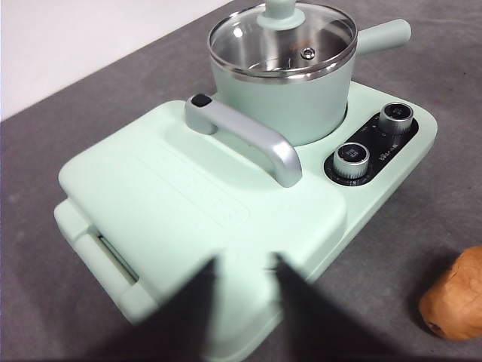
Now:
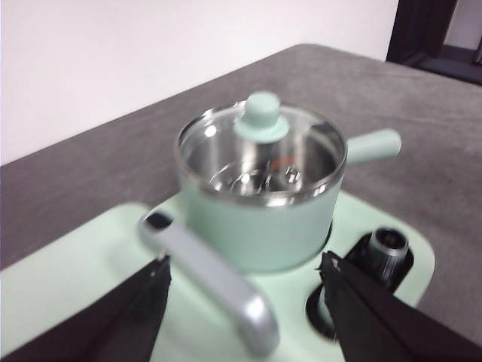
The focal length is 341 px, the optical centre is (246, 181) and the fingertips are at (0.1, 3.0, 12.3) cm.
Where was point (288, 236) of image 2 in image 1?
[308, 109]
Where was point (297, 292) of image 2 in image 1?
[317, 157]
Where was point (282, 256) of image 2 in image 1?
[306, 129]
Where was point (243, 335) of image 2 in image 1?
[275, 175]
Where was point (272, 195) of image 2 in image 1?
[292, 71]
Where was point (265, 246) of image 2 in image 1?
[290, 119]
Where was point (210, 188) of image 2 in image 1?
[241, 69]
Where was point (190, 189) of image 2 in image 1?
[224, 79]
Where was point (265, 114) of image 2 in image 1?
[282, 4]
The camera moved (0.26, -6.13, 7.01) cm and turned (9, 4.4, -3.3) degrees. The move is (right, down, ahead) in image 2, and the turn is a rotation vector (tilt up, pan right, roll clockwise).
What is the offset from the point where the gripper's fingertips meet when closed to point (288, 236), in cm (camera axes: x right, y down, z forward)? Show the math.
Match in image 1: (308, 109)
Lens distortion: small
Without the rotation = (308, 109) rotated by (-9, -4.4, 3.3) degrees = (283, 167)
Shift in y = 167 - 236 = -69 px
Pixels from centre = 167 - 181 = -14 px
Depth = (focal length · move down - pixels from centre · move ahead) / shift = (341 · (-6.13) - (-14) · 7.01) / (-69) = (-2090.33 - (-98.14)) / (-69) = -1992.19 / (-69) = 28.9 cm
Right of the camera = (x - centre x) · depth / focal length = (288 - 246) · 28.9 / 341 = 3.6 cm
Down from the camera = (y - centre y) · depth / focal length = (236 - 181) · 28.9 / 341 = 4.7 cm
From the fingertips = (right, down, depth) - fingertips = (3.6, 4.7, 28.9) - (0.1, 3.0, 12.3) = (3.5, 1.7, 16.6) cm
Between the fingers? no
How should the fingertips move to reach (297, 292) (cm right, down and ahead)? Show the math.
Match in image 1: (317, 157)
Lens distortion: small
Without the rotation = (317, 157) rotated by (-9, -4.4, 3.3) degrees = (290, 214)
Shift in y = 214 - 292 = -78 px
Pixels from centre = 214 - 181 = 33 px
Depth = (focal length · move down - pixels from centre · move ahead) / shift = (341 · (-6.13) - 33 · 7.01) / (-78) = (-2090.33 - 231.33) / (-78) = -2321.66 / (-78) = 29.8 cm
Right of the camera = (x - centre x) · depth / focal length = (297 - 246) · 29.8 / 341 = 4.5 cm
Down from the camera = (y - centre y) · depth / focal length = (292 - 181) · 29.8 / 341 = 9.7 cm
From the fingertips = (right, down, depth) - fingertips = (4.5, 9.7, 29.8) - (0.1, 3.0, 12.3) = (4.4, 6.7, 17.5) cm
Between the fingers? no
